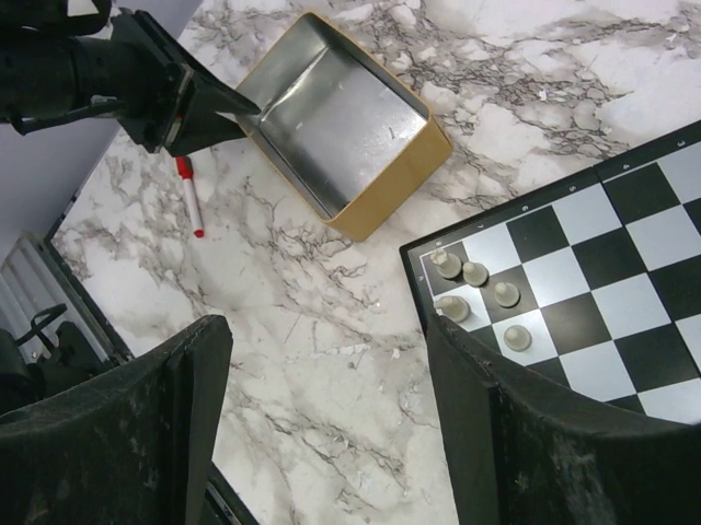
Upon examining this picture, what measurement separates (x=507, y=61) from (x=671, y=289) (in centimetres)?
21.2

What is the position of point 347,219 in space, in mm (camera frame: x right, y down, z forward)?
(-2, -33, 361)

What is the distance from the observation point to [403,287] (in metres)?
0.37

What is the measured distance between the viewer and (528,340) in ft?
0.98

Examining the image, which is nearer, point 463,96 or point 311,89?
point 463,96

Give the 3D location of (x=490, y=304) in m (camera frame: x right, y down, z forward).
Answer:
(0.093, 0.028, 0.318)

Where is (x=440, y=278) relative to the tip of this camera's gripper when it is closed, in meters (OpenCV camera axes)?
(0.072, -0.008, 0.190)

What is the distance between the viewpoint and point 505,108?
1.207ft

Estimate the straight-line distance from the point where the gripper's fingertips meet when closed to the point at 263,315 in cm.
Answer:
28.5

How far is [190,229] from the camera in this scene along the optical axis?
49.7 centimetres

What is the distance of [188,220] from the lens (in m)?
0.50

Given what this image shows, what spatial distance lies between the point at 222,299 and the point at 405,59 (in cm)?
27.7

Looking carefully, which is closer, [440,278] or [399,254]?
[440,278]

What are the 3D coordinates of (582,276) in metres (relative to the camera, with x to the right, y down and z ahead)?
(0.144, 0.009, 0.296)

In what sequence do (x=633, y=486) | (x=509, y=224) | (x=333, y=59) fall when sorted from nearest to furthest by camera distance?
(x=633, y=486), (x=509, y=224), (x=333, y=59)

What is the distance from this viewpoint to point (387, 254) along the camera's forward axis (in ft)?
1.26

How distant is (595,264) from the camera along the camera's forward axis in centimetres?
29.5

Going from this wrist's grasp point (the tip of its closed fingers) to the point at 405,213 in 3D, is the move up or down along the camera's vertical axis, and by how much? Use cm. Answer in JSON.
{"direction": "up", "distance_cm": 5.9}

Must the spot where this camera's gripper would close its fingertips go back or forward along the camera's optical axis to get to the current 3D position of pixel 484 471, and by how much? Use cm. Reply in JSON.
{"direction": "back", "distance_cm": 6.1}

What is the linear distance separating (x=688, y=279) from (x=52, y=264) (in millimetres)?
661

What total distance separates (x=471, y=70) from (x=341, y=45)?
0.13 meters

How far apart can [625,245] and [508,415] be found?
26.0 cm

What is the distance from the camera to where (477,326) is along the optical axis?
31.8cm

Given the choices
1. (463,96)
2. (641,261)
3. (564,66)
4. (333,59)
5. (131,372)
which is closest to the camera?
(131,372)

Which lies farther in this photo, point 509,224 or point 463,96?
point 463,96

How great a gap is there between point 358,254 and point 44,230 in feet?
1.72

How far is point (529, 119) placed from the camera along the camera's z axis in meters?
0.36
